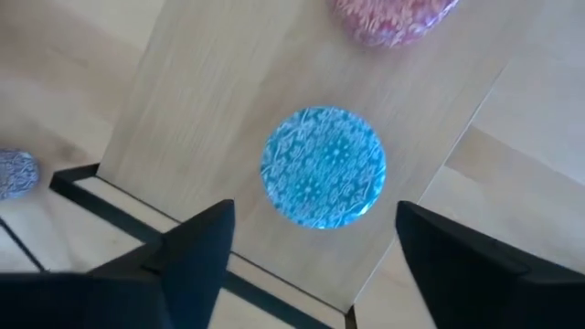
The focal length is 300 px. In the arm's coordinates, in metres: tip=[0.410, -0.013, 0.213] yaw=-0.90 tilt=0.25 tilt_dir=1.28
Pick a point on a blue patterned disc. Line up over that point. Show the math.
Blue patterned disc: at (322, 166)
Going straight down, the gripper lands at: (324, 189)
Gap right in the image ≈ -0.001 m
Gap up in the image ≈ 0.011 m
Image right, in the arm's axes = (cos(yaw), sin(yaw)) = (cos(-0.90), sin(-0.90)) = (0.622, -0.783)
Image up, in the arm's axes = (-sin(yaw), cos(yaw)) = (0.783, 0.622)
Move = gap right × image right + gap up × image up = -0.001 × (0.622, -0.783) + 0.011 × (0.783, 0.622) = (0.008, 0.008) m
New position = tip + move = (0.410, -0.013) + (0.008, 0.008) = (0.418, -0.005) m
Length of the move = √(0.008² + 0.008²) = 0.011 m
Lined up before moving (within 0.02 m)? 0.011 < 0.02, so yes
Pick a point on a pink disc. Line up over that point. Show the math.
Pink disc: at (393, 19)
Going straight down, the gripper lands at: (324, 189)
Gap right in the image ≈ 0.028 m
Gap up in the image ≈ 0.077 m
Image right, in the arm's axes = (cos(yaw), sin(yaw)) = (cos(-0.90), sin(-0.90)) = (0.622, -0.783)
Image up, in the arm's axes = (-sin(yaw), cos(yaw)) = (0.783, 0.622)
Move = gap right × image right + gap up × image up = 0.028 × (0.622, -0.783) + 0.077 × (0.783, 0.622) = (0.078, 0.026) m
New position = tip + move = (0.410, -0.013) + (0.078, 0.026) = (0.488, 0.013) m
Length of the move = √(0.078² + 0.026²) = 0.082 m
Lined up before moving (within 0.02 m)? 0.082 ≥ 0.02, so no
